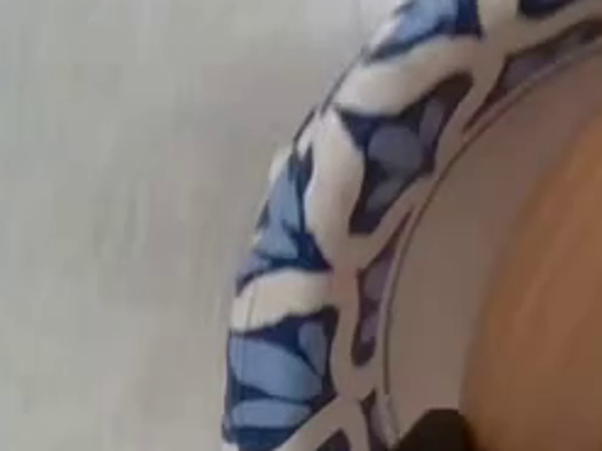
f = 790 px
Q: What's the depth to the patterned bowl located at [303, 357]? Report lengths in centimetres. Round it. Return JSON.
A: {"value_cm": 12}
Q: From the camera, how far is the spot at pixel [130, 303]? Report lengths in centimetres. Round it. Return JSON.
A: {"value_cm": 16}
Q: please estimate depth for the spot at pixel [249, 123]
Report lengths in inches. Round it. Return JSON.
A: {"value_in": 6}
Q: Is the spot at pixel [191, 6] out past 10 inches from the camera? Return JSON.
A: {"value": false}
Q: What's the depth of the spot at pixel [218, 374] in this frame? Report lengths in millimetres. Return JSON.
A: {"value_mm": 165}
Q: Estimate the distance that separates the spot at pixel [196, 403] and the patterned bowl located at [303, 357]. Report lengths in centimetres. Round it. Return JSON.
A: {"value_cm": 6}
